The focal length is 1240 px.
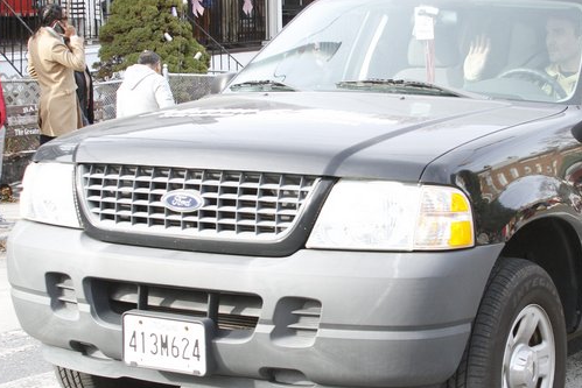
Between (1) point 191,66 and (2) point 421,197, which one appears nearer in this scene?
(2) point 421,197

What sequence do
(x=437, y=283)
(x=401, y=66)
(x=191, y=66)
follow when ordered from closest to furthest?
(x=437, y=283) → (x=401, y=66) → (x=191, y=66)

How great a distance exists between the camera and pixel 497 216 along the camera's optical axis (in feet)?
14.1

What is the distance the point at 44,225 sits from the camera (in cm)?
483

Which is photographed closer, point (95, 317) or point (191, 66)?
point (95, 317)

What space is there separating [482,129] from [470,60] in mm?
956

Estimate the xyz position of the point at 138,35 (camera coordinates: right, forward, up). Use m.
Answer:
(-2.24, 18.32, 2.33)

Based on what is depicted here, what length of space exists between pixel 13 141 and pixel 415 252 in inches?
418

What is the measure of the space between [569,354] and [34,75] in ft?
24.1

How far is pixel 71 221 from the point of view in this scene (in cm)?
473

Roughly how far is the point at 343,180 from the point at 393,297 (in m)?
0.44

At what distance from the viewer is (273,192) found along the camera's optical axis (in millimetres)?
4252

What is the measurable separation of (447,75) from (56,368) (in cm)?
211

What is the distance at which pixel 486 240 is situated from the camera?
4252 mm

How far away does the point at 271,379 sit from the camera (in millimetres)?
4296

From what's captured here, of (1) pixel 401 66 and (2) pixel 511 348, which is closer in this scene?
(2) pixel 511 348

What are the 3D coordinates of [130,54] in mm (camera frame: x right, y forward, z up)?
(-2349, 18290, 2051)

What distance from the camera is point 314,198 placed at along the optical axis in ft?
13.7

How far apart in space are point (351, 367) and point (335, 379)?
3.2 inches

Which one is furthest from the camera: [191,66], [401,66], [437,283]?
[191,66]

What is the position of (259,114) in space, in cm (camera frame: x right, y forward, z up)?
(-12, 491, 31)

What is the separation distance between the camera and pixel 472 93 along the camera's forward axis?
531 centimetres

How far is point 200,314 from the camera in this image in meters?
4.38
